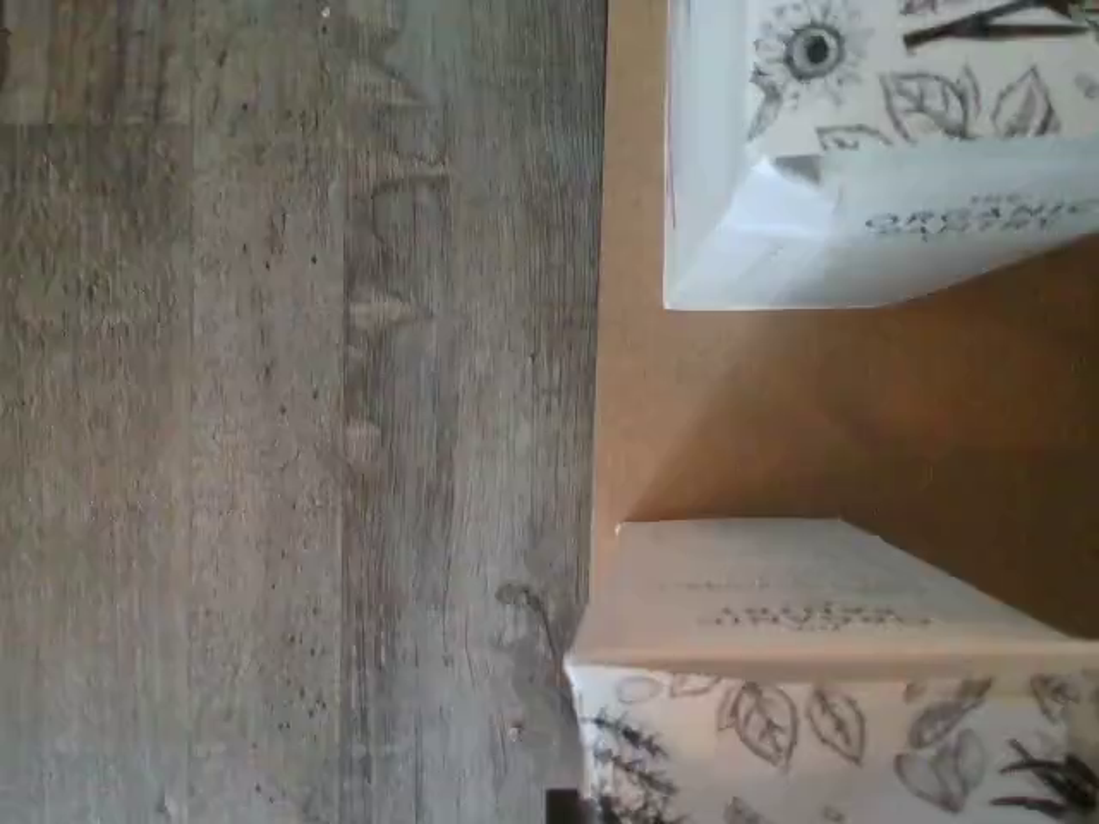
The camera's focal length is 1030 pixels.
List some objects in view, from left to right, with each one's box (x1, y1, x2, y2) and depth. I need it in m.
brown cardboard sheet: [592, 0, 1099, 635], 0.302 m
white floral box: [665, 0, 1099, 309], 0.121 m

